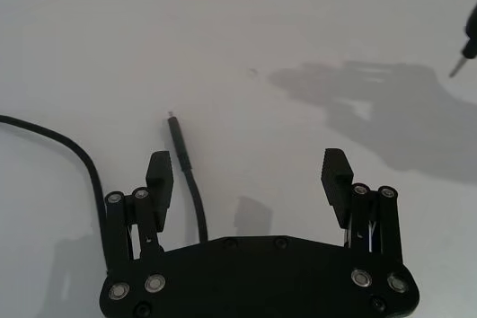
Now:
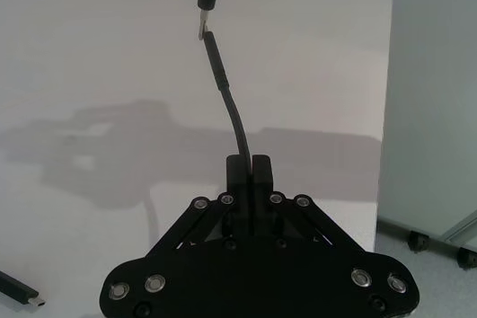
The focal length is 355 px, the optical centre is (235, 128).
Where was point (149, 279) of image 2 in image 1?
on the gripper
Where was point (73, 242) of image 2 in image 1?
[250, 176]
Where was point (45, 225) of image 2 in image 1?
[224, 152]
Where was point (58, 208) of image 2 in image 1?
[237, 139]
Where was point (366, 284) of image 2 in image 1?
on the gripper
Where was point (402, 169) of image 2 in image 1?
out of view
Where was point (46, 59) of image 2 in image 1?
out of view
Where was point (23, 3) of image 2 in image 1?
out of view
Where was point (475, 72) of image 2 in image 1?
out of view
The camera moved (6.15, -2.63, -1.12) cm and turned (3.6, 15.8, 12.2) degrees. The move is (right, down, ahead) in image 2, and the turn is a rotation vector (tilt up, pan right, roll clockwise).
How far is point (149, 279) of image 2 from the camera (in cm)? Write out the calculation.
Match in image 1: it moves with the camera, so can't triangulate
Depth ≈ 10.2 cm
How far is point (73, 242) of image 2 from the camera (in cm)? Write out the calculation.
Match in image 1: (250, 176)
Lens distortion: small
Corrected for the turn = (250, 176) rotated by (-3.6, -15.8, -12.2) degrees = (164, 207)
Shift in x = 164 - 73 = 91 px
Pixels from centre = 164 - 235 = -71 px
Depth = (focal length · move right - pixels from centre · move ahead) / shift = (355 · 6.15 - (-71) · (-1.12)) / 91 = (2183.25 - 79.52) / 91 = 2103.73 / 91 = 23.1 cm
